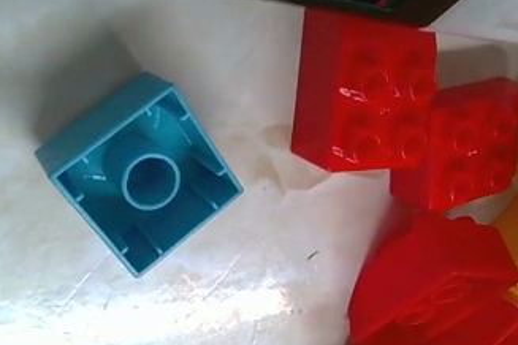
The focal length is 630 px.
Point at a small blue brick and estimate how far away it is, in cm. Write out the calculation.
Pixel: (135, 163)
Opposite edges: (93, 108), (189, 234)
Size in the image = sqrt((189 - 93)^2 + (234 - 108)^2) = 158 px
True size ≈ 3.6 cm
Distance = focal length * true size / size in the image = 630 * 3.6 / 158 = 14.4 cm
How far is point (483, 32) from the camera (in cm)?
15.3
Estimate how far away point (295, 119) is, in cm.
17.3
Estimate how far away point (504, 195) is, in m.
0.23
